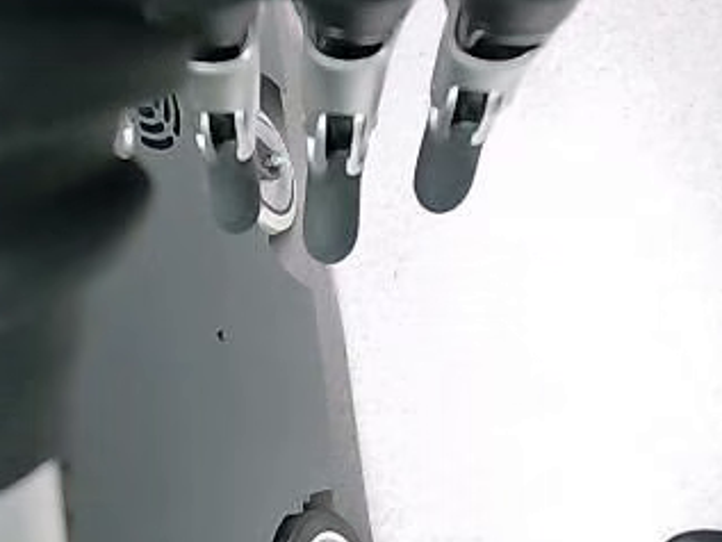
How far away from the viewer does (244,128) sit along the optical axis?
16.5cm

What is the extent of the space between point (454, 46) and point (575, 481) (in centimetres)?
61.5

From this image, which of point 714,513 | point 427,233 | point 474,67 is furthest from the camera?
point 427,233

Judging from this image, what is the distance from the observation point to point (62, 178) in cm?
5.7

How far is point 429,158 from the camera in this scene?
16.6 centimetres

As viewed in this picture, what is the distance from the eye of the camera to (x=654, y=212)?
75.0 cm

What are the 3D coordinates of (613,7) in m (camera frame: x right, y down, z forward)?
(0.254, -0.266, 0.857)

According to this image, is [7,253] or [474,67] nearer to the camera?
[7,253]

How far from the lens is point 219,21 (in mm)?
129

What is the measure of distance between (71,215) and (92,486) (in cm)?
29.3

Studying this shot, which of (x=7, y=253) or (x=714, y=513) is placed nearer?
(x=7, y=253)

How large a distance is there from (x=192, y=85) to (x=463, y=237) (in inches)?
27.43

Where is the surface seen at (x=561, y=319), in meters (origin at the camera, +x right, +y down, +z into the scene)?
(0.191, 0.051, 0.744)

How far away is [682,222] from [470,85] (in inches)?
25.55

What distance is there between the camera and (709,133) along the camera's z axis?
2.486ft

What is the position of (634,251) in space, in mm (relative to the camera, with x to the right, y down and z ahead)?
(251, -13, 742)

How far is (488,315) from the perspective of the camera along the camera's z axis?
0.782 meters

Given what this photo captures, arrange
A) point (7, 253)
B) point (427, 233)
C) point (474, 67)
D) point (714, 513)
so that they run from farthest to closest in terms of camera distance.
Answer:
1. point (427, 233)
2. point (714, 513)
3. point (474, 67)
4. point (7, 253)

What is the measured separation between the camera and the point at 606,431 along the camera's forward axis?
687mm

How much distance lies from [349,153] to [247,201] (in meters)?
0.030

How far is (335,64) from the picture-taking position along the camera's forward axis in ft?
0.489
